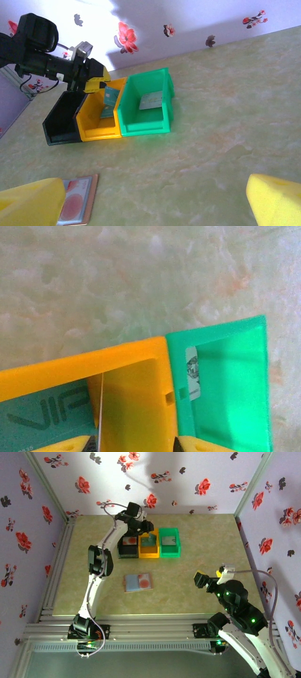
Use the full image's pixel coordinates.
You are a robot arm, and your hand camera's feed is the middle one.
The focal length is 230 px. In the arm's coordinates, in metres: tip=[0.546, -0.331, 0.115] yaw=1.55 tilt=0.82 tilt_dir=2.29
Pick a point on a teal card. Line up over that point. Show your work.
Teal card: at (19, 425)
Spot straight below the gripper: (61, 402)
Error right in the image ≈ -0.027 m
Error up in the image ≈ -0.012 m
Image right, in the arm's axes = (cos(yaw), sin(yaw)) = (cos(1.55), sin(1.55)) = (0.021, 1.000)
Image up, in the arm's axes = (-sin(yaw), cos(yaw)) = (-1.000, 0.021)
Move = error right × image right + error up × image up = -0.027 × (0.021, 1.000) + (-0.012) × (-1.000, 0.021) = (0.011, -0.027) m
Target = tip + move = (0.546, -0.331) + (0.011, -0.027) = (0.557, -0.358) m
Distance to move = √(0.011² + (-0.027)²) = 0.029 m
Lined up to begin with (within 0.02 m)? 0.029 ≥ 0.02, so no
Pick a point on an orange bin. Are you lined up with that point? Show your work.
Orange bin: at (138, 395)
Spot straight below the gripper: (61, 402)
Error right in the image ≈ 0.031 m
Error up in the image ≈ 0.009 m
Image right, in the arm's axes = (cos(yaw), sin(yaw)) = (cos(1.55), sin(1.55)) = (0.021, 1.000)
Image up, in the arm's axes = (-sin(yaw), cos(yaw)) = (-1.000, 0.021)
Move = error right × image right + error up × image up = 0.031 × (0.021, 1.000) + 0.009 × (-1.000, 0.021) = (-0.008, 0.031) m
Target = tip + move = (0.546, -0.331) + (-0.008, 0.031) = (0.538, -0.300) m
Distance to move = √((-0.008)² + 0.031²) = 0.032 m
Lined up (within 0.02 m)? 0.032 ≥ 0.02, so no
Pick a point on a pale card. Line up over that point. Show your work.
Pale card: at (193, 373)
Spot straight below the gripper: (61, 402)
Error right in the image ≈ 0.141 m
Error up in the image ≈ 0.018 m
Image right, in the arm's axes = (cos(yaw), sin(yaw)) = (cos(1.55), sin(1.55)) = (0.021, 1.000)
Image up, in the arm's axes = (-sin(yaw), cos(yaw)) = (-1.000, 0.021)
Move = error right × image right + error up × image up = 0.141 × (0.021, 1.000) + 0.018 × (-1.000, 0.021) = (-0.015, 0.141) m
Target = tip + move = (0.546, -0.331) + (-0.015, 0.141) = (0.531, -0.190) m
Distance to move = √((-0.015)² + 0.141²) = 0.142 m
Lined up to begin with (within 0.02 m)? 0.142 ≥ 0.02, so no
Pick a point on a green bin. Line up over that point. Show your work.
Green bin: at (233, 390)
Spot straight below the gripper: (61, 402)
Error right in the image ≈ 0.158 m
Error up in the image ≈ 0.002 m
Image right, in the arm's axes = (cos(yaw), sin(yaw)) = (cos(1.55), sin(1.55)) = (0.021, 1.000)
Image up, in the arm's axes = (-sin(yaw), cos(yaw)) = (-1.000, 0.021)
Move = error right × image right + error up × image up = 0.158 × (0.021, 1.000) + 0.002 × (-1.000, 0.021) = (0.001, 0.158) m
Target = tip + move = (0.546, -0.331) + (0.001, 0.158) = (0.547, -0.173) m
Distance to move = √(0.001² + 0.158²) = 0.158 m
Lined up to begin with (within 0.02 m)? 0.158 ≥ 0.02, so no
